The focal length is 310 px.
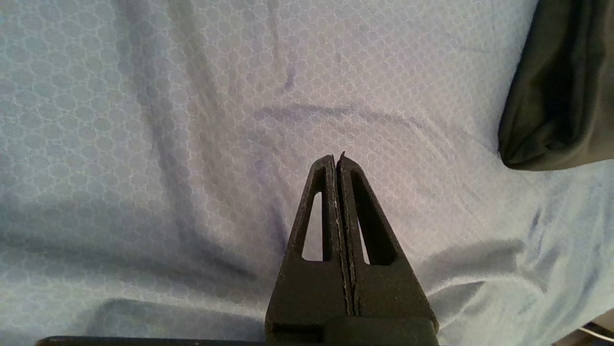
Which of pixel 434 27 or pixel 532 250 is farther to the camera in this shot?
pixel 532 250

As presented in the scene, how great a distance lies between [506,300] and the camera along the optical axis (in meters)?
0.37

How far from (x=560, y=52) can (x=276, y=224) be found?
0.955 ft

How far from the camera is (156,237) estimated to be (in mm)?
167

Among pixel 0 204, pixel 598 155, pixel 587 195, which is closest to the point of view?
pixel 0 204

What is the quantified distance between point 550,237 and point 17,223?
1.673 feet

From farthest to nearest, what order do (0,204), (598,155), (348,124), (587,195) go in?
1. (587,195)
2. (598,155)
3. (348,124)
4. (0,204)

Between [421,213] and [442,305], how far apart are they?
0.10 meters

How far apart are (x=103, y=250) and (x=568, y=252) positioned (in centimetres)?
53.7

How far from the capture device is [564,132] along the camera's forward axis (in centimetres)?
28.0

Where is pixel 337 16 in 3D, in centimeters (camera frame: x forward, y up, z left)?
(20.0, 10.3, -1.9)

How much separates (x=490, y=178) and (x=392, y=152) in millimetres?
138

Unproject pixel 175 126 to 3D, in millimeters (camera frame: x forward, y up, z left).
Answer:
(153, 25, 65)

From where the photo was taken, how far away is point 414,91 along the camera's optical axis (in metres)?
0.24

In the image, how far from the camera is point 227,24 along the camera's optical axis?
16.6cm

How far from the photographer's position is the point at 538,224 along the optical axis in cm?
37.3

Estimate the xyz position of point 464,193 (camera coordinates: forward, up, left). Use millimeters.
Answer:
(299, -16, -149)

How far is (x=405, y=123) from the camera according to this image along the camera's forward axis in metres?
0.25

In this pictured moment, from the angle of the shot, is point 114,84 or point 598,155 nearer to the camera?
point 114,84

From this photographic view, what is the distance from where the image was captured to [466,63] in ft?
0.85

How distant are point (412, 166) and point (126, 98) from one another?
0.21 metres

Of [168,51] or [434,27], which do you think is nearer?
[168,51]

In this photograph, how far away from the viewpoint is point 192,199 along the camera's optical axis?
6.52 inches
